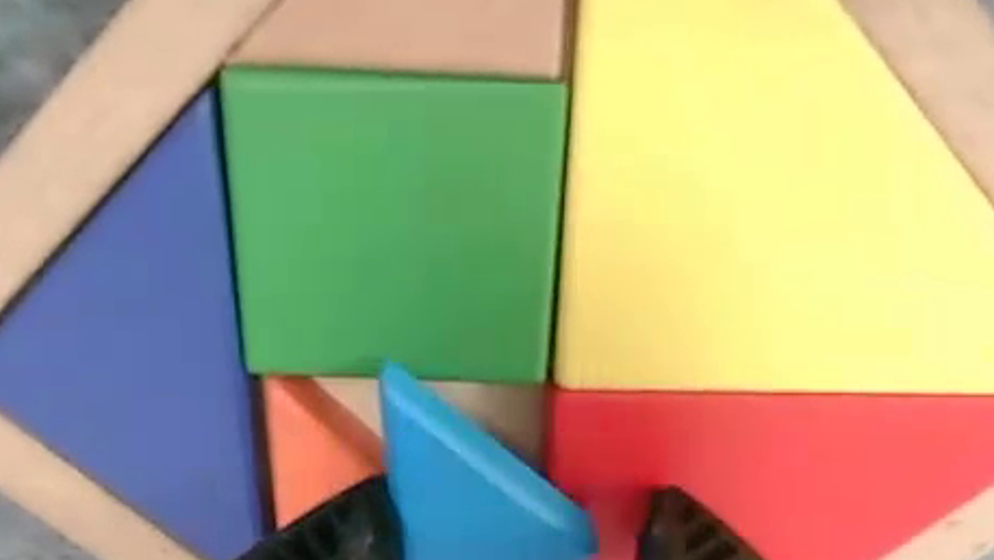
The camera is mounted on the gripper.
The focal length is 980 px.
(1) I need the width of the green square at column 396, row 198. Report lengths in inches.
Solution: 1.4 in
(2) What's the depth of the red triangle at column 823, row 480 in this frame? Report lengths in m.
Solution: 0.124 m
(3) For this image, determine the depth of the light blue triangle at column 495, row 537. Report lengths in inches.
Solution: 4.7 in
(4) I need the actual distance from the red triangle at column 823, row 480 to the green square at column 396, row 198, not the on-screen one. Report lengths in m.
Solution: 0.064 m
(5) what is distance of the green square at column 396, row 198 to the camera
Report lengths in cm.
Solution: 10.6 cm
